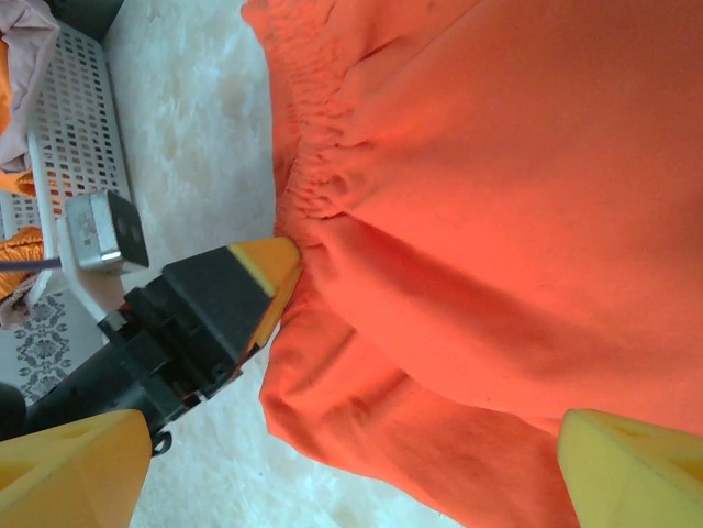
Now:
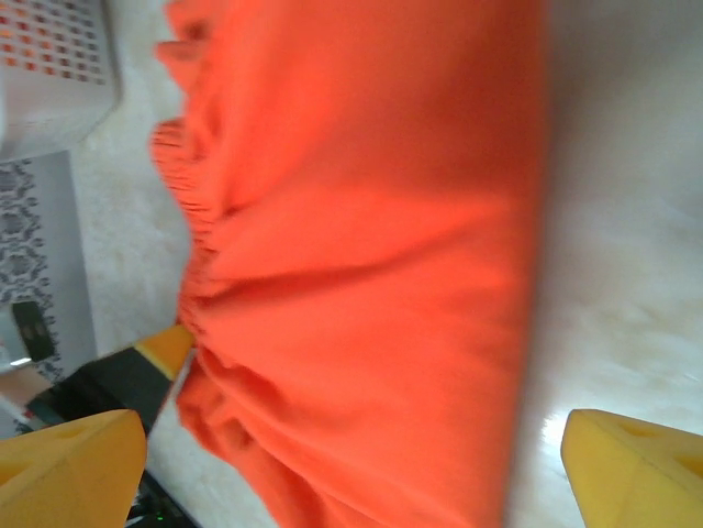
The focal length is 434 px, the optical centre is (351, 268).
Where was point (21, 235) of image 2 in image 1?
[52, 358]
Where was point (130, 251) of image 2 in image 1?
hidden
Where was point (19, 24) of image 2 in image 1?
[66, 194]
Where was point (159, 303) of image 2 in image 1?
hidden
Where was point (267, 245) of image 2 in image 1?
hidden
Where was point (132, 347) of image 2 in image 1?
moved
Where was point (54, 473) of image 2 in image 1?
on the gripper
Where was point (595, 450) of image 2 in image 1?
on the gripper
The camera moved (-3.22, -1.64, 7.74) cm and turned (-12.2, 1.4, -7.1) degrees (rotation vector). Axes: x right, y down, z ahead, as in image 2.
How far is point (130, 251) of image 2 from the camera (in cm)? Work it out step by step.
Same point in image 1: hidden, so can't triangulate
Depth by eye ≈ 47.0 cm
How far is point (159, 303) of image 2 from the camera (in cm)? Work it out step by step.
Same point in image 1: hidden, so can't triangulate
Depth by eye ≈ 42.9 cm
